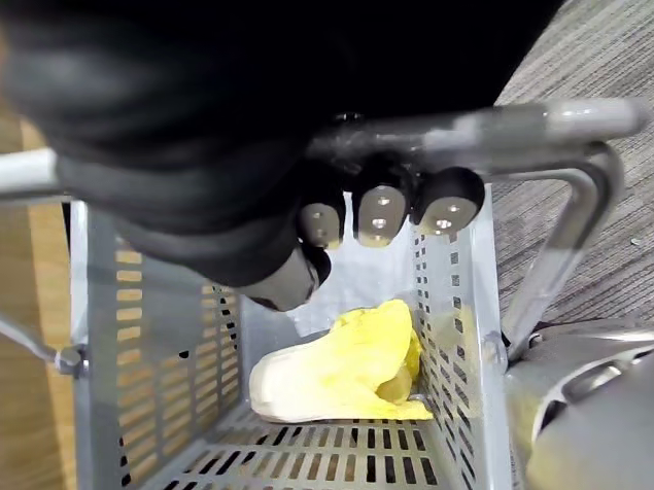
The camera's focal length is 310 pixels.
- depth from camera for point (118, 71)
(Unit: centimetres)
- 4.1 centimetres.
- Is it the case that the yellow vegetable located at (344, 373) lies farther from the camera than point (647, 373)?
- Yes.
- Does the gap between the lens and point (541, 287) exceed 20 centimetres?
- No.
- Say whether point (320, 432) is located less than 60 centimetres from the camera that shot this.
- Yes.
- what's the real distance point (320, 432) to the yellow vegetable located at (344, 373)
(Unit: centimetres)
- Looks like 5.9 centimetres.
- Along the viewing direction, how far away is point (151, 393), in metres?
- About 0.237 metres from the camera.
